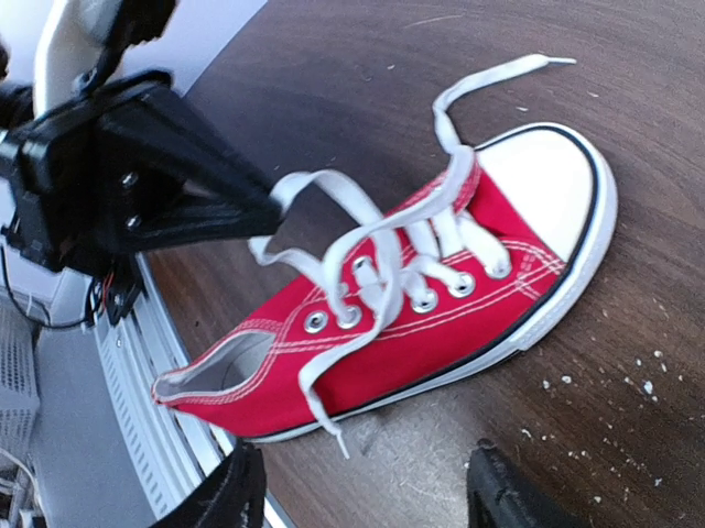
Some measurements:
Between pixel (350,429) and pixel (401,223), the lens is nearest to pixel (401,223).
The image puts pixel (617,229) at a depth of 6.1 inches.
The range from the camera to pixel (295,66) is 13.8 inches.
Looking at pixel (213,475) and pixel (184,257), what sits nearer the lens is pixel (213,475).
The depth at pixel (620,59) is 6.9 inches.
